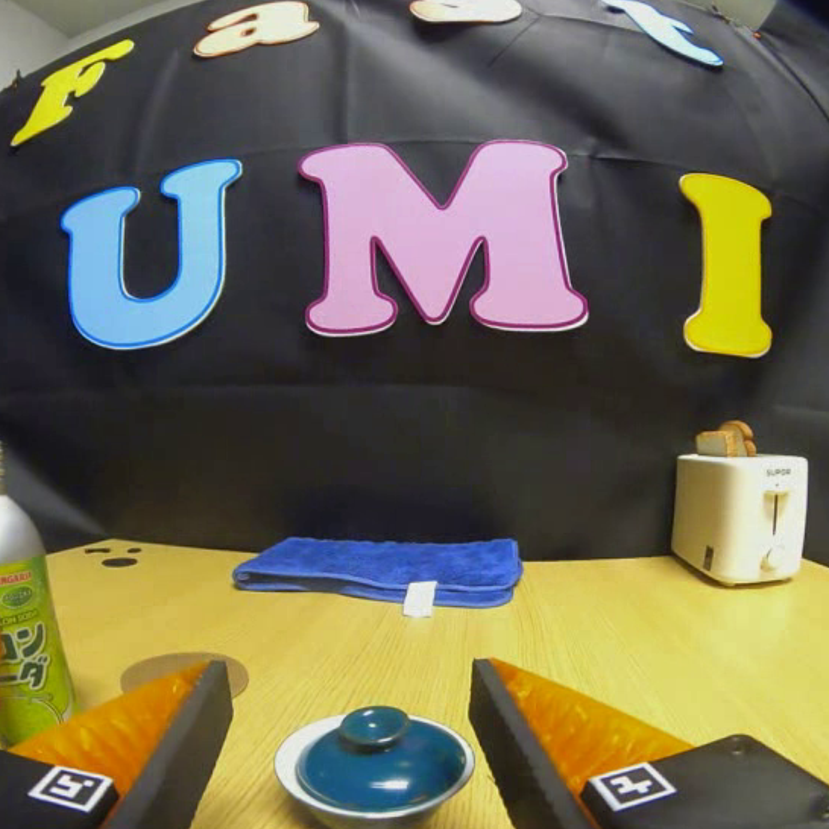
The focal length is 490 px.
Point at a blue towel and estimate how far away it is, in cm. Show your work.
Position in the image: (351, 567)
Edge pixels: (234, 571), (520, 573)
Size in the image = √((520 − 234)² + (573 − 571)²) = 286 px
Actual size ≈ 36.7 cm
Depth = focal length × actual size ÷ size in the image = 490 × 36.7 ÷ 286 = 62.9 cm
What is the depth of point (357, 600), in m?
0.56
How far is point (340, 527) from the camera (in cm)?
74.8
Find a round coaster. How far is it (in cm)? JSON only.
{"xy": [155, 665], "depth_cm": 35.5}
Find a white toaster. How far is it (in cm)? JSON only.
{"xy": [743, 491], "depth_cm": 42.7}
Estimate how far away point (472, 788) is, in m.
0.19
